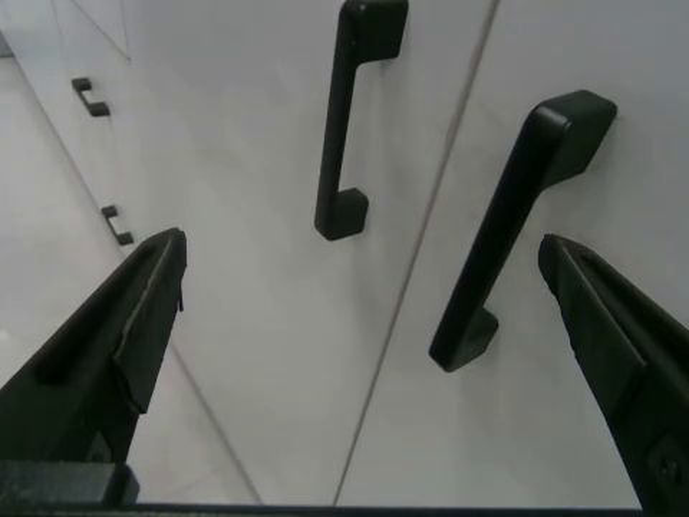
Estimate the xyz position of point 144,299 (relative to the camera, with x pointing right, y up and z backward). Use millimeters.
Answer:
(-42, -8, -97)

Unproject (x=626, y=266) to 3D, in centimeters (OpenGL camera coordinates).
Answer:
(8.0, -0.2, -13.7)

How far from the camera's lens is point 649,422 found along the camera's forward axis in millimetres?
84

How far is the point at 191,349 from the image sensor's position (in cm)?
62.8

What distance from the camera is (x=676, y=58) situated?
112mm

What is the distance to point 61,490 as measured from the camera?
0.06 m

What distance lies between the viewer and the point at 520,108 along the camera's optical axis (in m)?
0.15

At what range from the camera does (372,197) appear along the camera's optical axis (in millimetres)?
220

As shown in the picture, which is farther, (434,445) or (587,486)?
(434,445)

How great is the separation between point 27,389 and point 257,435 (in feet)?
1.49

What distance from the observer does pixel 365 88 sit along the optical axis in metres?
0.20

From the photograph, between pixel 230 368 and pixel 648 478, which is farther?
pixel 230 368

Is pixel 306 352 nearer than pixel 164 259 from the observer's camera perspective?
No

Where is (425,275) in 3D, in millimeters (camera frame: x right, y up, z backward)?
(35, -7, -207)

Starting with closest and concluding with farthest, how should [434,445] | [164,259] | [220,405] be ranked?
1. [164,259]
2. [434,445]
3. [220,405]

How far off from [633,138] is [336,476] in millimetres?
314

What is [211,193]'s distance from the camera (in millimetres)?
385

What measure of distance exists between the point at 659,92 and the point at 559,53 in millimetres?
29

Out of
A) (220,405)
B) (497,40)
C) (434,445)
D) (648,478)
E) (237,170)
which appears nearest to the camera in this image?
(648,478)

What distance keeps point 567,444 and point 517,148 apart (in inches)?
4.45

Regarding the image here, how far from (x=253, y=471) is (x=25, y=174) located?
3.408ft

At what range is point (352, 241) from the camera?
0.801 feet

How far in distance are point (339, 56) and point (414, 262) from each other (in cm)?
9.1
